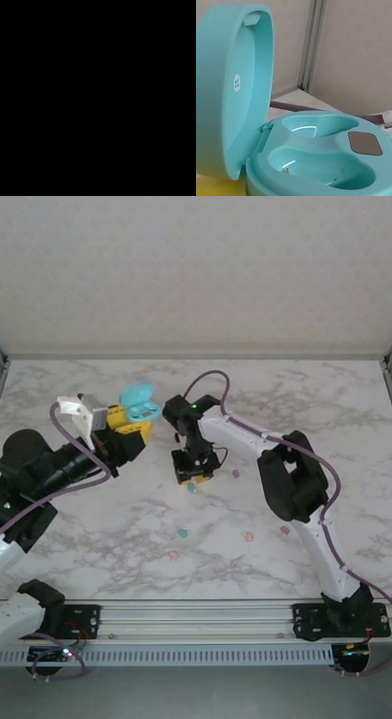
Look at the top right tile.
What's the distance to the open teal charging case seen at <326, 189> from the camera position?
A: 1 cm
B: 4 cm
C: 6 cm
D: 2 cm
C
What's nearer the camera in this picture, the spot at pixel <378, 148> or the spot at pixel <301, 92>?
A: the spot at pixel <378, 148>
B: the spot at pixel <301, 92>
A
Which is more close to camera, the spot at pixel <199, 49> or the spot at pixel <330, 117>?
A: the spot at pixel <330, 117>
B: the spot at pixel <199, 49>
B
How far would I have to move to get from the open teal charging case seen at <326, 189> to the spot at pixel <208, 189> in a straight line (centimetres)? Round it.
3 cm
